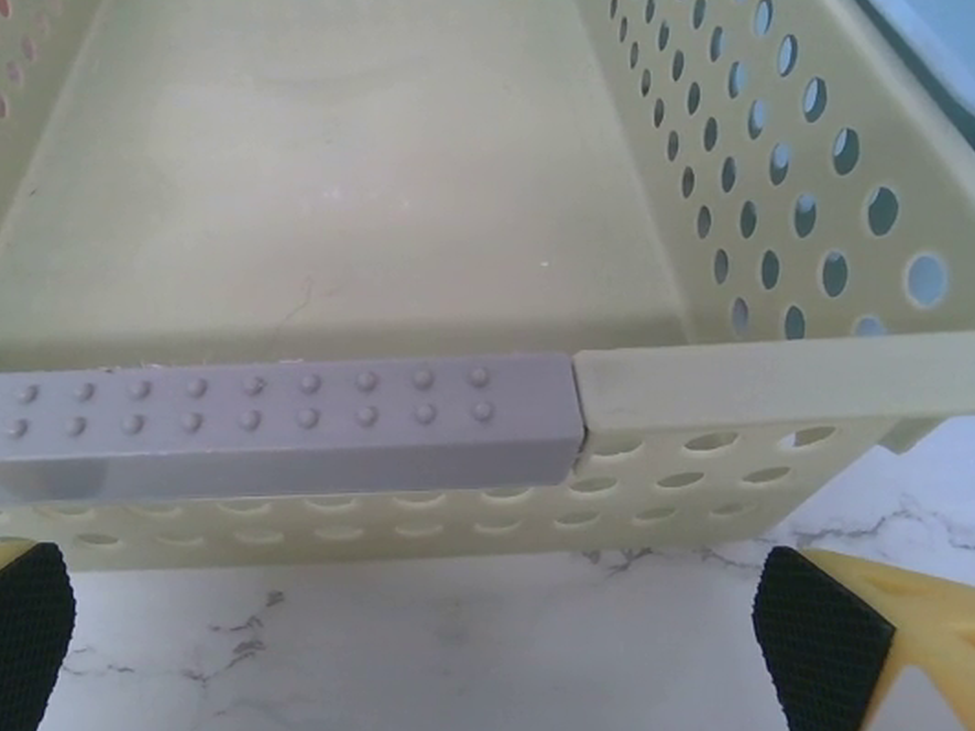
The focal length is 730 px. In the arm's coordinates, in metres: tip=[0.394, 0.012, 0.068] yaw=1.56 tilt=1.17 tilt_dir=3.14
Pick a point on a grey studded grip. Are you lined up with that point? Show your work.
Grey studded grip: at (219, 418)
Going straight down, the gripper lands at: (418, 688)
Offset right in the picture ≈ -0.024 m
Offset up in the picture ≈ 0.015 m
Picture right, in the arm's axes = (cos(yaw), sin(yaw)) = (cos(1.56), sin(1.56)) = (0.011, 1.000)
Picture up, in the arm's axes = (-sin(yaw), cos(yaw)) = (-1.000, 0.011)
Move = offset right × picture right + offset up × picture up = -0.024 × (0.011, 1.000) + 0.015 × (-1.000, 0.011) = (-0.015, -0.024) m
Target = tip + move = (0.394, 0.012) + (-0.015, -0.024) = (0.379, -0.012) m
Length of the move = √((-0.015)² + (-0.024)²) = 0.028 m
Lined up (within 0.02 m)? 0.028 ≥ 0.02, so no
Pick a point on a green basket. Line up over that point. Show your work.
Green basket: at (319, 226)
Going straight down, the gripper lands at: (418, 688)
Offset right in the picture ≈ -0.028 m
Offset up in the picture ≈ 0.120 m
Picture right, in the arm's axes = (cos(yaw), sin(yaw)) = (cos(1.56), sin(1.56)) = (0.011, 1.000)
Picture up, in the arm's axes = (-sin(yaw), cos(yaw)) = (-1.000, 0.011)
Move = offset right × picture right + offset up × picture up = -0.028 × (0.011, 1.000) + 0.120 × (-1.000, 0.011) = (-0.120, -0.027) m
Target = tip + move = (0.394, 0.012) + (-0.120, -0.027) = (0.274, -0.015) m
Length of the move = √((-0.120)² + (-0.027)²) = 0.123 m
Lined up to begin with (within 0.02 m)? 0.123 ≥ 0.02, so no
